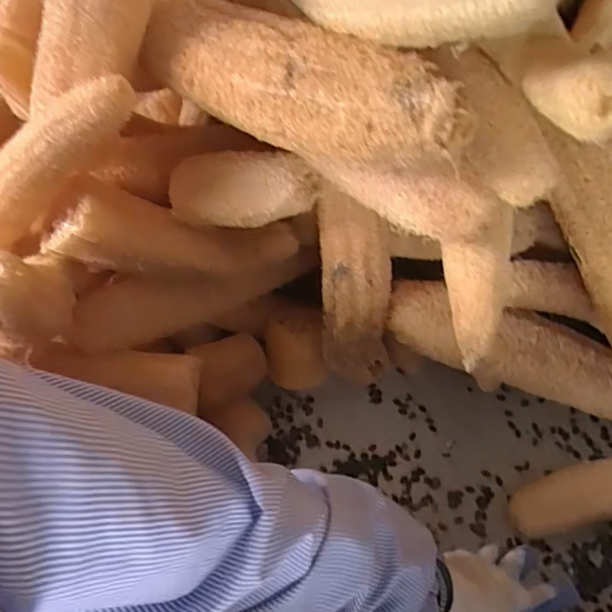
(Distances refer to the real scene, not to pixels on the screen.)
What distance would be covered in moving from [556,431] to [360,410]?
0.269m

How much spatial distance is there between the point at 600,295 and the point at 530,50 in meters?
0.264

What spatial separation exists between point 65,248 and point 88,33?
186 millimetres

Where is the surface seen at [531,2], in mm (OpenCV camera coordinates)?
(112, -150, 248)

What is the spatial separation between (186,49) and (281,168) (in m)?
0.131

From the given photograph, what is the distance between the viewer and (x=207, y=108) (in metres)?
0.438

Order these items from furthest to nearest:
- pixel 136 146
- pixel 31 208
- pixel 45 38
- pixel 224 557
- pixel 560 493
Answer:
pixel 560 493 > pixel 136 146 > pixel 31 208 > pixel 45 38 > pixel 224 557

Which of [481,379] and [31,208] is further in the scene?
[481,379]

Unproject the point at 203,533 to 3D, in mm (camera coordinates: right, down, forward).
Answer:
(-54, 120, 290)

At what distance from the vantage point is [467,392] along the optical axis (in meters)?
0.750

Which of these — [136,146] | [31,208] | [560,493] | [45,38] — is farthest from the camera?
[560,493]

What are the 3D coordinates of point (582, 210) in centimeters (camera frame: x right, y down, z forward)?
(27.5, -9.5, 50.7)

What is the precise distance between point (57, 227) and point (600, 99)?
444mm

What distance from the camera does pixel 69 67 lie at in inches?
16.98

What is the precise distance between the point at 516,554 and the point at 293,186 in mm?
416

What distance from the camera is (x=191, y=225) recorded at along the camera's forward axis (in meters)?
0.544

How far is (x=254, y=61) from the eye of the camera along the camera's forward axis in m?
0.386

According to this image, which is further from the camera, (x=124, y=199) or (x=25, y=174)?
(x=124, y=199)

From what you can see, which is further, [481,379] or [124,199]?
[481,379]

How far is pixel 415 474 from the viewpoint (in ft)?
2.309

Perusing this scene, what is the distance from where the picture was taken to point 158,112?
722 millimetres

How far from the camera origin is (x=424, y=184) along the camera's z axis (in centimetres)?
42.7

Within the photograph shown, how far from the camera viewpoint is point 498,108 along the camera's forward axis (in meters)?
0.387
